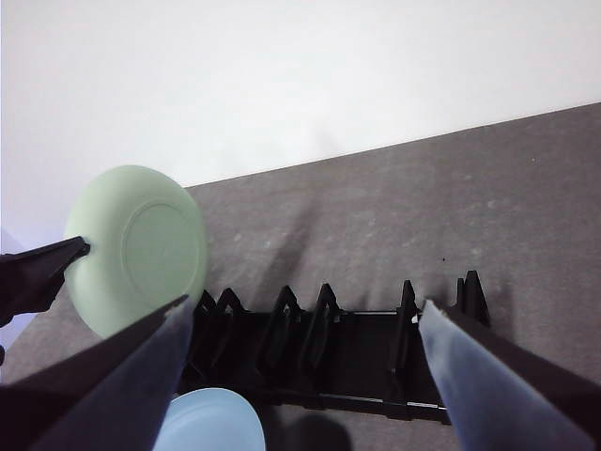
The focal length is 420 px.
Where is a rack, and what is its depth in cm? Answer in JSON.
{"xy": [347, 353], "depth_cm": 48.0}
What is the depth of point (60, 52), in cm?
84.3
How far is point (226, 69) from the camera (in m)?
0.775
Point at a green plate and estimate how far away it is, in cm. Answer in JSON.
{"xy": [142, 245], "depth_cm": 42.6}
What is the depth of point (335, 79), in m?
0.730
